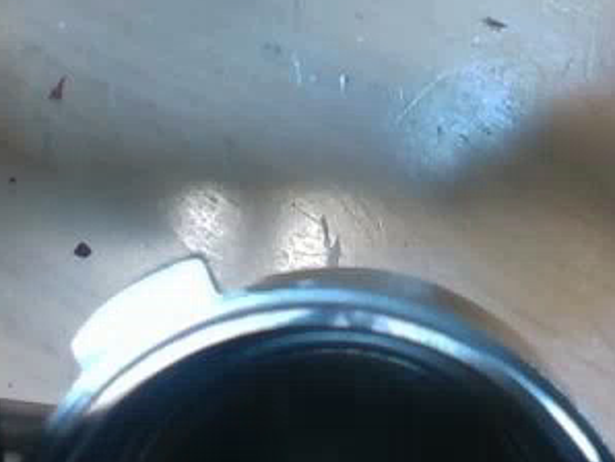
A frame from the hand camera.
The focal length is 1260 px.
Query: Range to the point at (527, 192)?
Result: 25.0cm or so.
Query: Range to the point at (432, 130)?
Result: About 25.4cm from the camera.
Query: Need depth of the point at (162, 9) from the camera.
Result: The depth is 26.7cm.
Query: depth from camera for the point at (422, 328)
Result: I'd estimate 10.7cm.
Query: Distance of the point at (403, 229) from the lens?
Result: I'd say 25.9cm.
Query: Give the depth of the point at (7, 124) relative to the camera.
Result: That's 28.3cm.
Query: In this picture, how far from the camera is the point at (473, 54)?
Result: Close to 24.9cm.
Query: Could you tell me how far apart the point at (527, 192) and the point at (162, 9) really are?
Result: ~8.6cm
